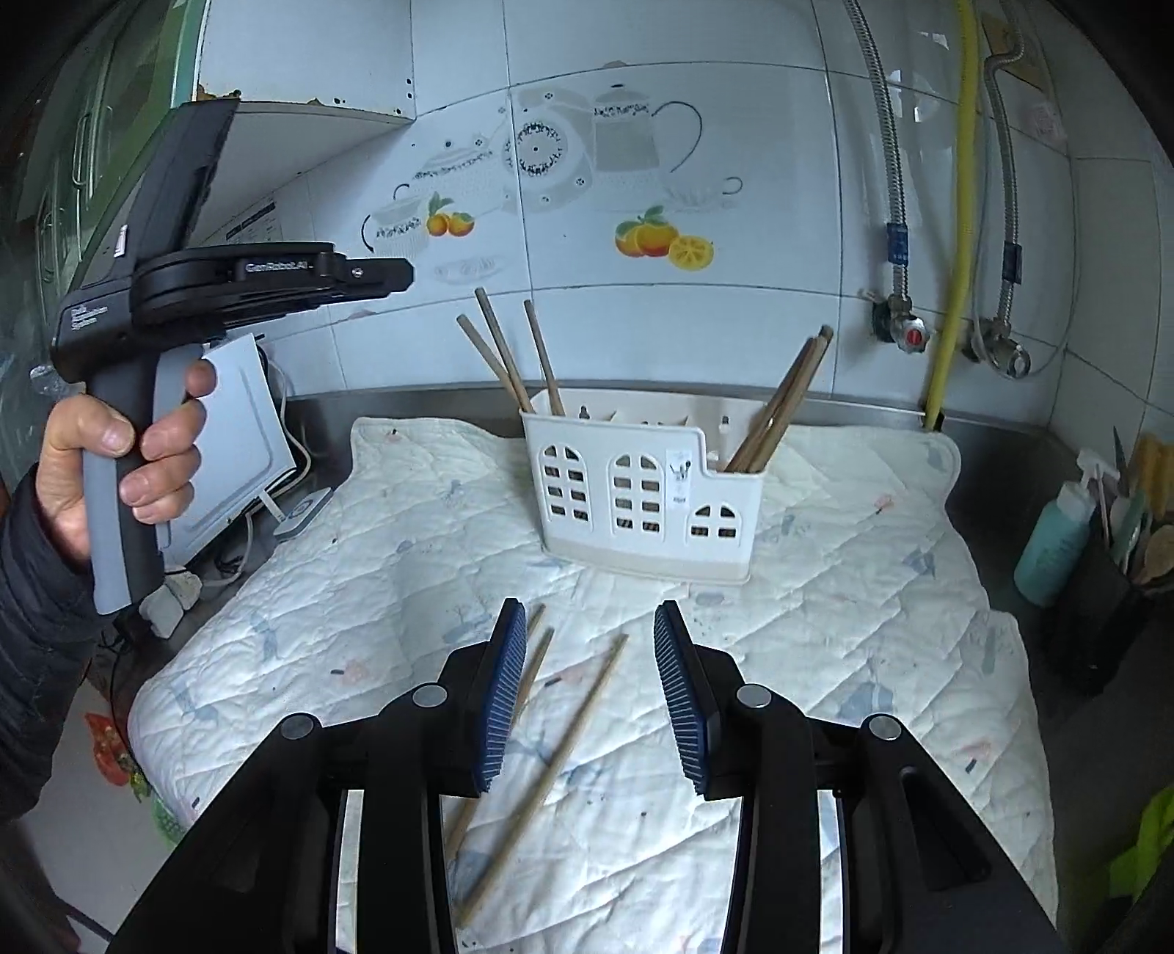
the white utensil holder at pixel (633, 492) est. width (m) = 0.19
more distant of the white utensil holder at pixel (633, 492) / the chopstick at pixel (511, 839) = white utensil holder
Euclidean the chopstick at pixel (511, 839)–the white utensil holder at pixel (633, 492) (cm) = 26
